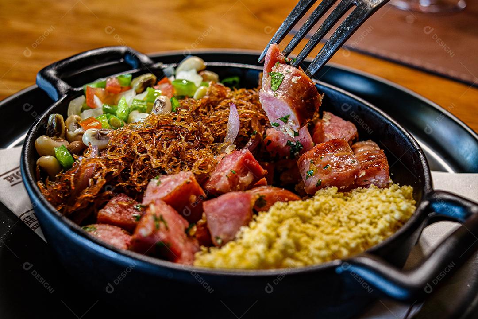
camera depth of the grilled sausage cube at (163,234):
25.1 cm
camera depth of the sliced sausage piece at (287,94):
30.0 cm
camera depth of the food in pan:
29.6 cm
camera depth of the sliced red onion at (232,126):
32.5 cm
camera depth of the yellow couscous:
25.7 cm
camera depth of the shredded crispy meat:
30.7 cm
the sliced sausage piece at (287,94) ↔ the shredded crispy meat at (154,151) distance:
7.2 cm
